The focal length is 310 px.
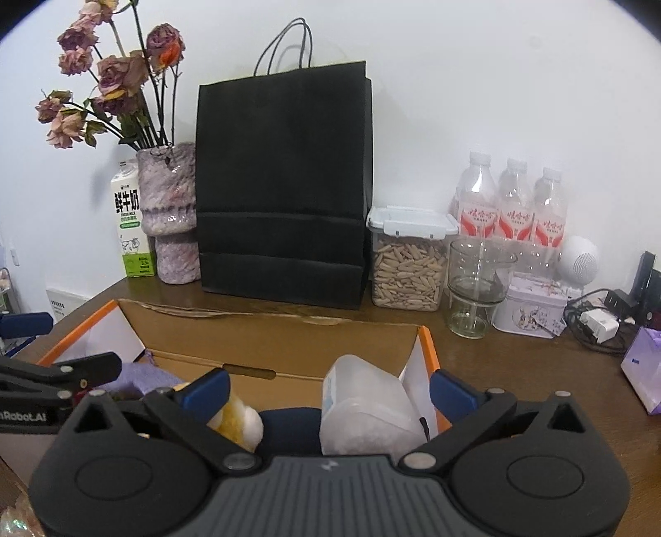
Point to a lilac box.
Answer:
(644, 367)

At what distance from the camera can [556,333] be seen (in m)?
0.337

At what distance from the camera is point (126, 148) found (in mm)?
516

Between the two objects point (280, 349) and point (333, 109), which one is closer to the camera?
point (280, 349)

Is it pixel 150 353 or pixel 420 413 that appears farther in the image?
pixel 150 353

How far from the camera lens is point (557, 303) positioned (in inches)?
12.93

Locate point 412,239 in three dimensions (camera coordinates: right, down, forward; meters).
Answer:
(0.101, -0.074, 0.369)

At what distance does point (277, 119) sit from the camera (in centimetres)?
34.0

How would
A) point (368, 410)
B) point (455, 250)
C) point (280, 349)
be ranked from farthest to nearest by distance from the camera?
point (455, 250), point (280, 349), point (368, 410)

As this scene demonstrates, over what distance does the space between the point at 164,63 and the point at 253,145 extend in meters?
0.168

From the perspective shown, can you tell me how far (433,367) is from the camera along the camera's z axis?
0.200m

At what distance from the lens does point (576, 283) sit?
375 millimetres

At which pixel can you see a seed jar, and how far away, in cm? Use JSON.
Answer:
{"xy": [408, 260], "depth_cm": 38.3}

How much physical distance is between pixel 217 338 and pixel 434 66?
18.69 inches

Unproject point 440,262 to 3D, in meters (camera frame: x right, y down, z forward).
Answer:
(0.140, -0.046, 0.376)

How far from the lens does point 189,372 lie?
0.291 m

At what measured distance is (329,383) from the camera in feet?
0.707

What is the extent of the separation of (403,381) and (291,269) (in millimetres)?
228

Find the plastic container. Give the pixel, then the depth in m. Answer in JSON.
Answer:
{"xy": [364, 405], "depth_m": 0.178}

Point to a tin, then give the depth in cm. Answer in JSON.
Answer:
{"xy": [533, 305], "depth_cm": 34.0}

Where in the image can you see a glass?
(474, 284)

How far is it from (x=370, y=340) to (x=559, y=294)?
28.6 centimetres
